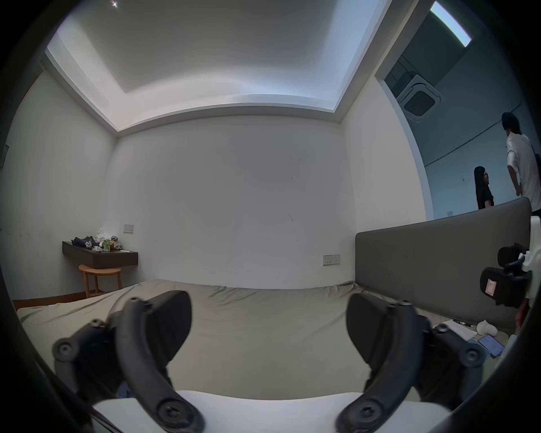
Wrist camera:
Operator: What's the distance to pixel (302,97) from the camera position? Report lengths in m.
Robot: approximately 1.60m
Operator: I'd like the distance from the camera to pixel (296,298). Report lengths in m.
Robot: approximately 1.08m
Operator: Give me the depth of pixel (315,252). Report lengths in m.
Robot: approximately 1.41m
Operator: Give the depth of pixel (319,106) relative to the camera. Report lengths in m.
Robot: approximately 1.58m
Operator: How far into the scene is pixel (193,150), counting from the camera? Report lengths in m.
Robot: approximately 1.52m
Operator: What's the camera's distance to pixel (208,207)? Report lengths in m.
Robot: approximately 1.43m
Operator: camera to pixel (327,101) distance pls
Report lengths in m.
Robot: approximately 1.60m
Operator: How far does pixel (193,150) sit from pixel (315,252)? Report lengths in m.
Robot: approximately 1.63m
